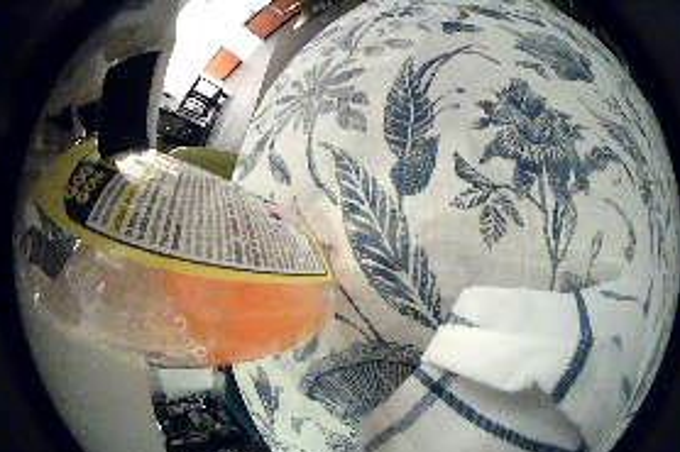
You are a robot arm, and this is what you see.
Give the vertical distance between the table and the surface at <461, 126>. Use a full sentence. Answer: Relative to the table, the height of the surface at <461, 126> is 0 cm.
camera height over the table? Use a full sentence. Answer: The camera is 9 cm above the table.
